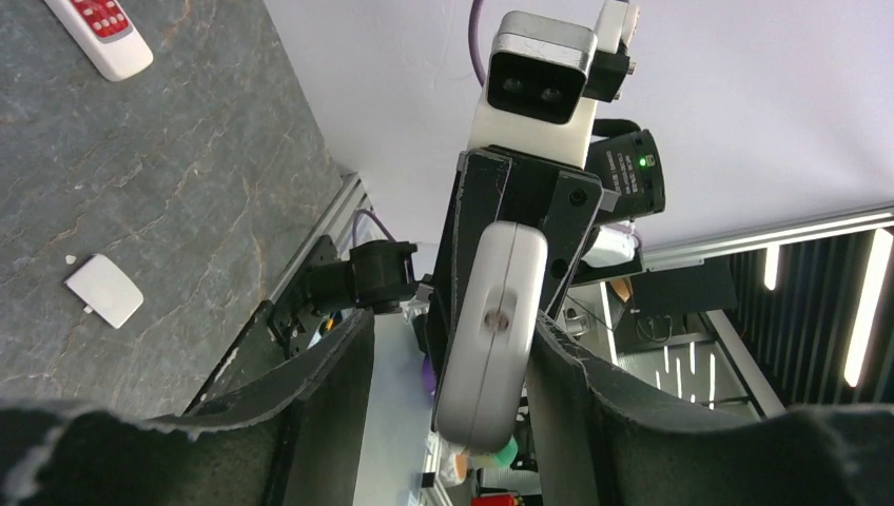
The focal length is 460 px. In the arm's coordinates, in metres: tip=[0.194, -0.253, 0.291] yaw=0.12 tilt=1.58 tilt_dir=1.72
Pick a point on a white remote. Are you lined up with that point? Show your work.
White remote: at (97, 23)
Spot straight below the gripper: left of the image
Offset right in the image: about -0.072 m, after correcting for the viewing angle (in raw pixels, the point is right of the landing spot)
Offset up in the image: about 0.285 m
Image right, in the arm's axes = (cos(yaw), sin(yaw)) = (cos(0.12), sin(0.12)) = (0.993, 0.120)
Image up, in the arm's axes = (-sin(yaw), cos(yaw)) = (-0.120, 0.993)
Move = offset right * image right + offset up * image up = -0.072 * (0.993, 0.120) + 0.285 * (-0.120, 0.993) = (-0.106, 0.274) m
New position = tip + move = (0.194, -0.253) + (-0.106, 0.274) = (0.088, 0.021) m
Distance to move = sqrt((-0.106)^2 + 0.274^2) = 0.294 m
Lined up (within 0.02 m)? 0.294 >= 0.02, so no
